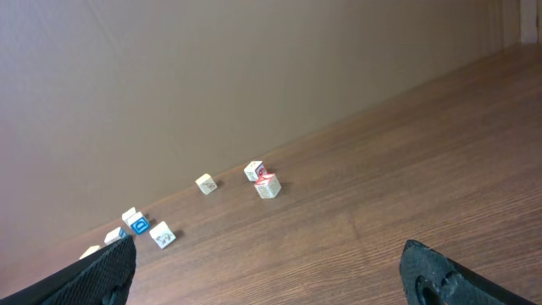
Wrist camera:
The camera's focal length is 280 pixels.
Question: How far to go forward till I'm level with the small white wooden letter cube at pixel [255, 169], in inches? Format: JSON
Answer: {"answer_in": 15.4}

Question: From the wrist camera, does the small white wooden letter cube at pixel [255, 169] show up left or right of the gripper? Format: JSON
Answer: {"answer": "left"}

